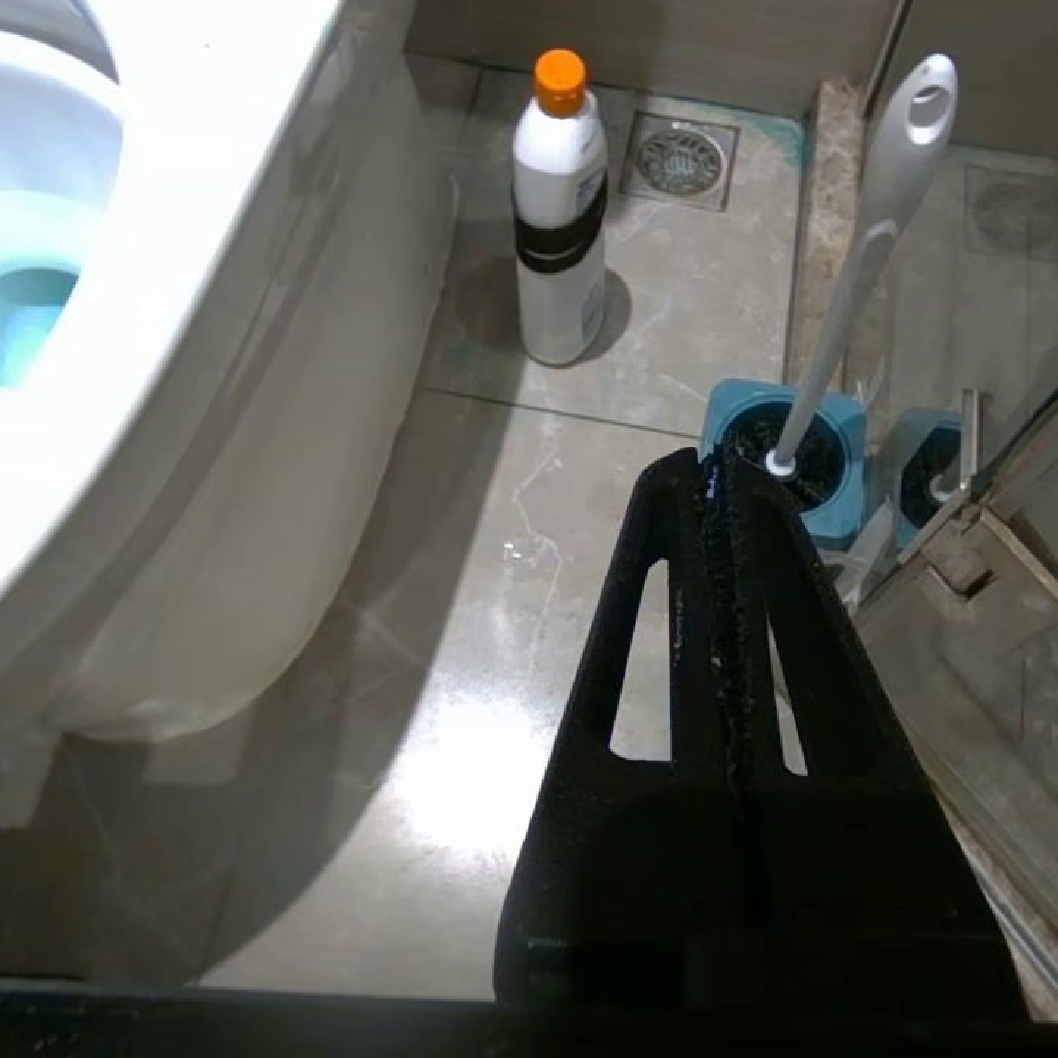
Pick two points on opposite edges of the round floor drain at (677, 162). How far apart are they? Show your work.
Actual size ≈ 7.9 cm
Opposite edges: (637, 162), (723, 162)
Size in pixels = 723 − 637 = 86 px
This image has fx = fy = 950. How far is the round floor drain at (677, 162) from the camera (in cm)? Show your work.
Depth = focal length × actual size ÷ size in pixels = 950 × 7.9 ÷ 86 = 87.3 cm
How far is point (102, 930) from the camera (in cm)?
60.7
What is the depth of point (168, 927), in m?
0.61
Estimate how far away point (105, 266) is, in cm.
33.5
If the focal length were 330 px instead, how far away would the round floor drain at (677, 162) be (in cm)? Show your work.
Depth = focal length × actual size ÷ size in pixels = 330 × 7.9 ÷ 86 = 30.3 cm
